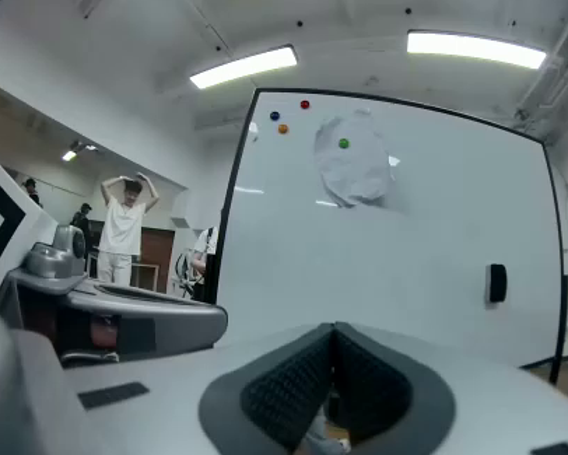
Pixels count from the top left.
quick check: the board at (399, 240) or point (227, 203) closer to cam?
the board at (399, 240)
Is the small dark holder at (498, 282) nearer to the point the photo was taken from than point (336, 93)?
yes
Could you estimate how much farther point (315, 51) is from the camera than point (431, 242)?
143.8cm
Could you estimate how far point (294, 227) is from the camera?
58.3cm
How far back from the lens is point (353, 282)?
52.4cm
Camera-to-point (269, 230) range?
59.6cm
